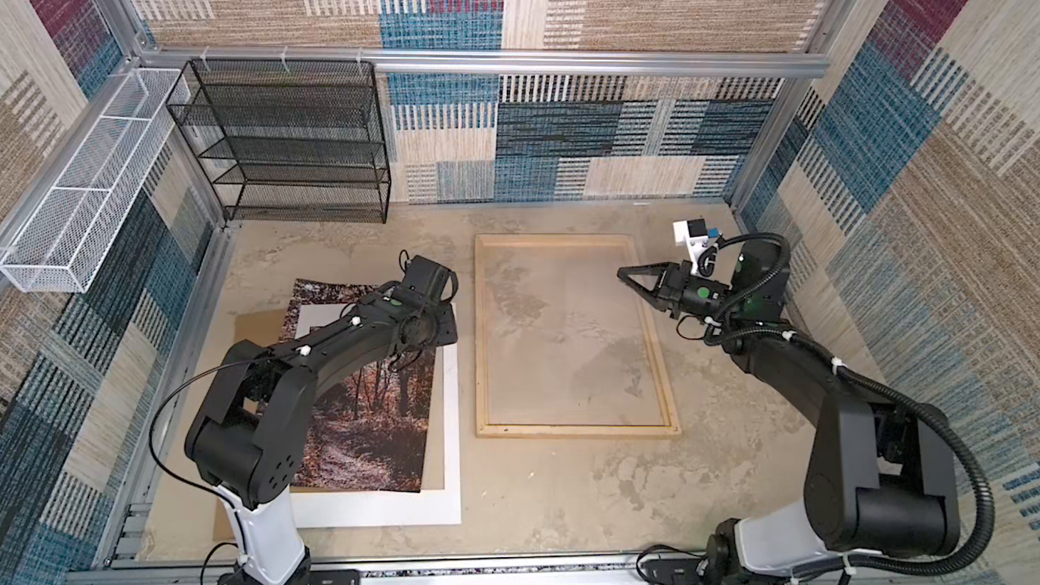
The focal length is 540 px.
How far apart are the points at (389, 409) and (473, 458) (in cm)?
16.4
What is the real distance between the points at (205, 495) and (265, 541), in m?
0.34
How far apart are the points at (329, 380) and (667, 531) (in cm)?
58.1
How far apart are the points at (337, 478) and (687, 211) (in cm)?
96.3
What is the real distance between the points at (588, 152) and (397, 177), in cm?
42.4
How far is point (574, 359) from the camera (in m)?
1.01
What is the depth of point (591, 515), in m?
0.82
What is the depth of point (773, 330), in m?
0.67
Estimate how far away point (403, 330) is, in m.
0.69
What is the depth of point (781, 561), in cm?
59.0
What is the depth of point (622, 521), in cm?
82.1
